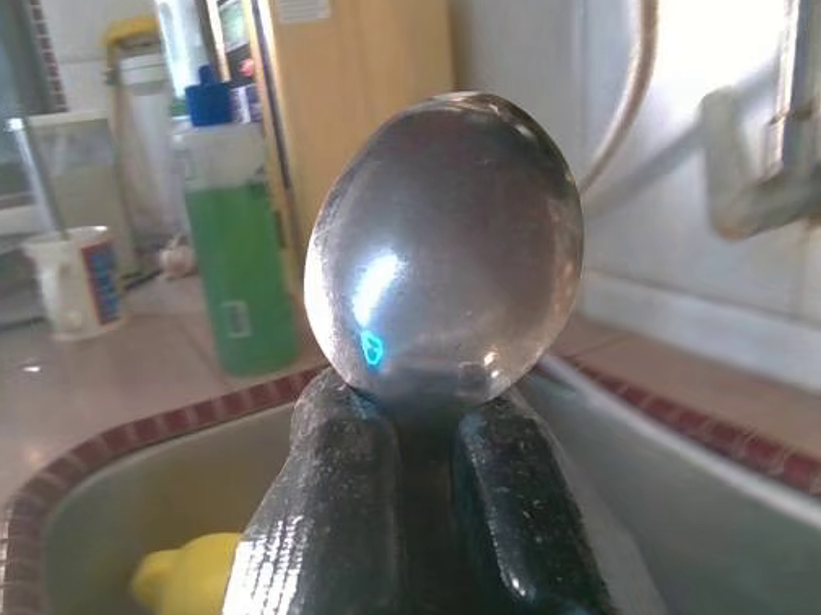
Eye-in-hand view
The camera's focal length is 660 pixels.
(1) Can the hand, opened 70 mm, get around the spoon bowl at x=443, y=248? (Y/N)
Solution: Y
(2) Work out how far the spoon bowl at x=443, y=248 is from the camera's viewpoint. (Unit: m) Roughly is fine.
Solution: Maybe 0.08 m.
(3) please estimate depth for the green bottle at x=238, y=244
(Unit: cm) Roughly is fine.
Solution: About 43 cm.
